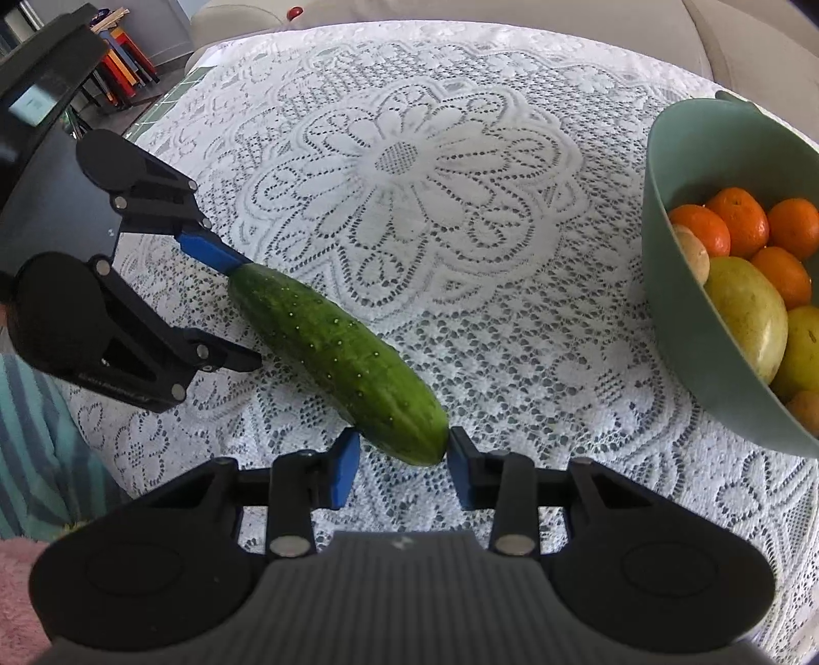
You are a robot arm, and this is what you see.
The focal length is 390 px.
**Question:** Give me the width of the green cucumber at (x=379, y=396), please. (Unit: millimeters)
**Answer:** Approximately 28 millimeters.

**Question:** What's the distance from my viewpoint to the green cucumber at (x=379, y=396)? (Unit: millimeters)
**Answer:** Approximately 132 millimeters.

